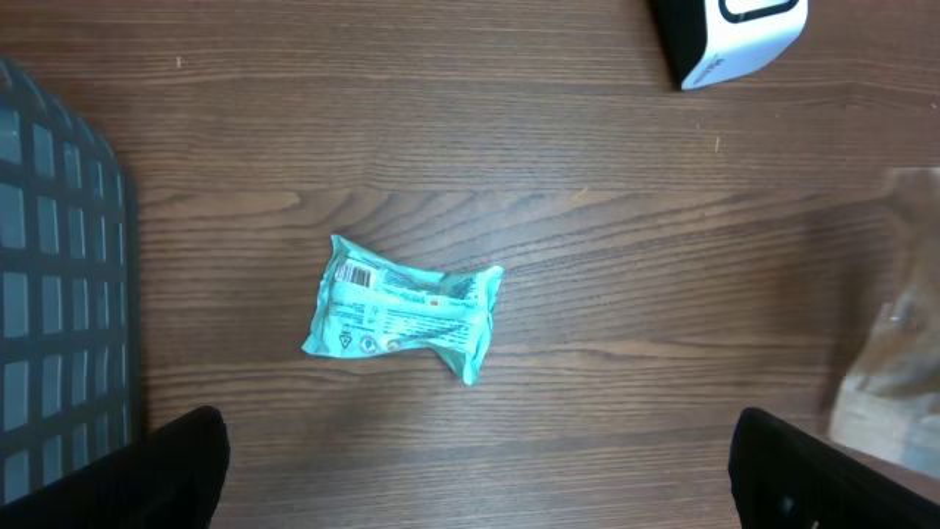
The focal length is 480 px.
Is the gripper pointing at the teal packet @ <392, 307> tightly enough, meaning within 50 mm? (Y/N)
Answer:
N
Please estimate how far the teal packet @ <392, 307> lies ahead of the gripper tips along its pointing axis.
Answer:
210 mm
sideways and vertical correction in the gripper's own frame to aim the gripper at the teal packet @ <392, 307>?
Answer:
54 mm left, 97 mm down
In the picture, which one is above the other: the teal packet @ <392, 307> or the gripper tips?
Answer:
the teal packet @ <392, 307>
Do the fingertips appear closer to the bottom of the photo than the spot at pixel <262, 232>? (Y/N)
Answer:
Y
